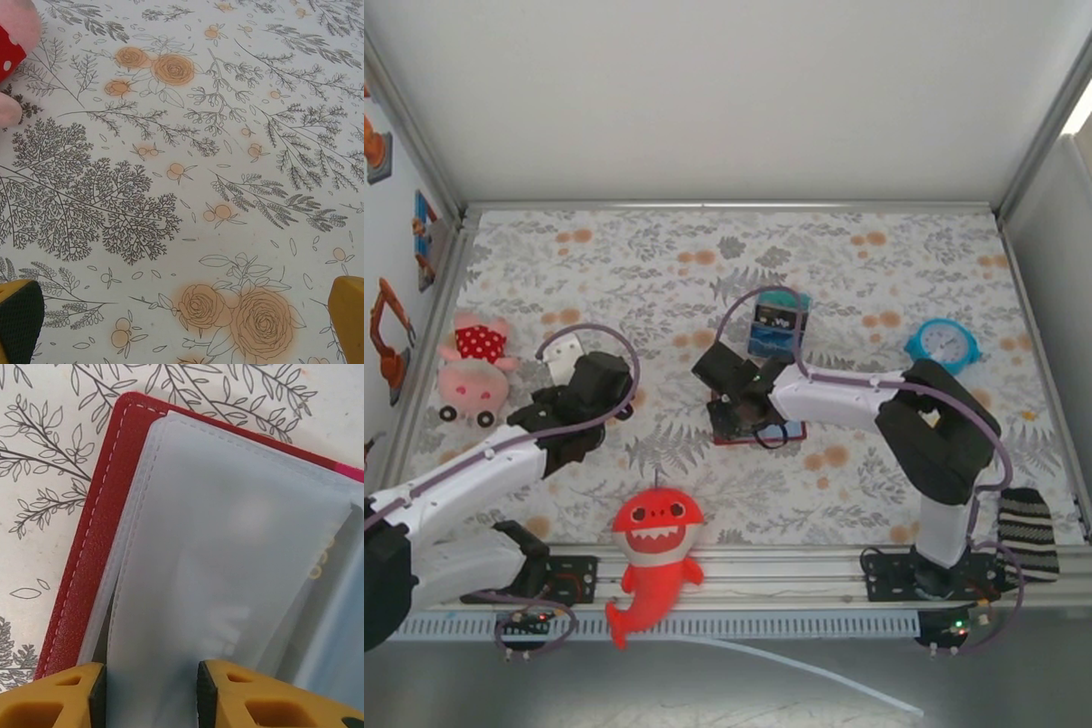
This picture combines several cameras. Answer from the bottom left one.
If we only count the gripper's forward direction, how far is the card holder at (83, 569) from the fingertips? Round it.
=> About 2 centimeters
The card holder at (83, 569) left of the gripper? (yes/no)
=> Yes
